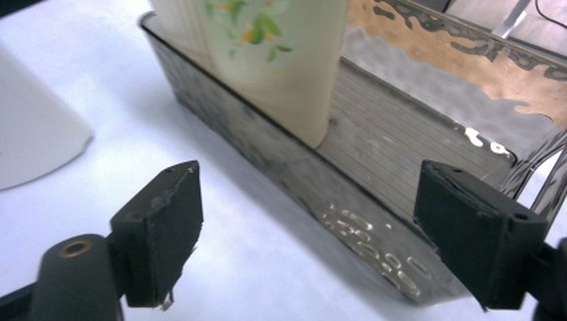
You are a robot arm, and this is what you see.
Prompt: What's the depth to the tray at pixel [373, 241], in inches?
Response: 6.1 inches.

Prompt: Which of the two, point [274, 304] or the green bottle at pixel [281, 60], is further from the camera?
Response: Point [274, 304].

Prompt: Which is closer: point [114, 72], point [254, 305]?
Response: Point [254, 305].

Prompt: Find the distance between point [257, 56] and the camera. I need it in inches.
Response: 5.5 inches.

